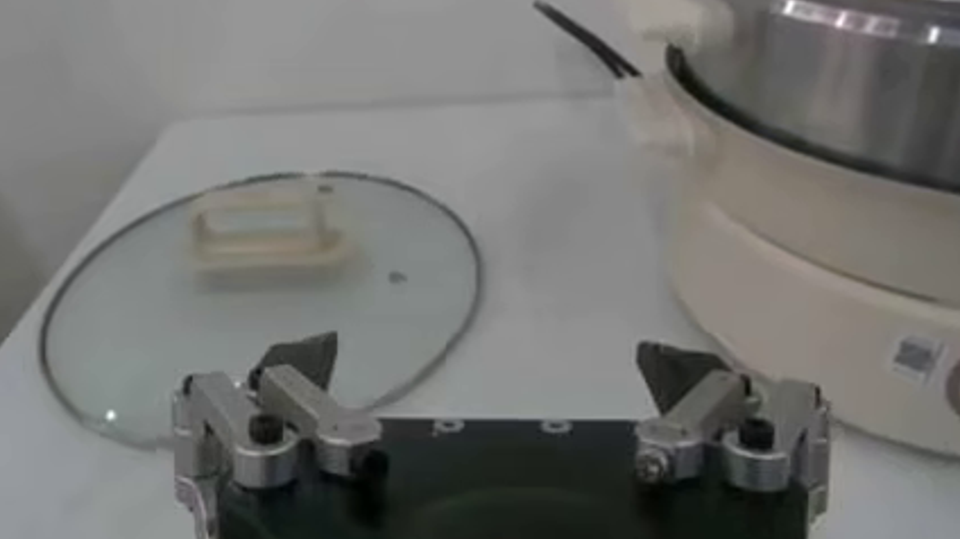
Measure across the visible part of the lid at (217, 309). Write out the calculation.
Physical span ≈ 27.8 cm
Edge pixels: (39, 342), (478, 261)
Span in the image = √((478 − 39)² + (342 − 261)²) = 446 px
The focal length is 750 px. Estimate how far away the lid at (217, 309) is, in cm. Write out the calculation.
Depth = focal length × physical span ÷ span in the image = 750 × 27.8 ÷ 446 = 46.7 cm
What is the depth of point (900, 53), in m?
0.276
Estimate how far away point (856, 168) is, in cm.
30.2
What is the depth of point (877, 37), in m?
0.280
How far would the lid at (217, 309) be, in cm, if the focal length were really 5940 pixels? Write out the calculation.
Depth = focal length × physical span ÷ span in the image = 5940 × 27.8 ÷ 446 = 370.3 cm
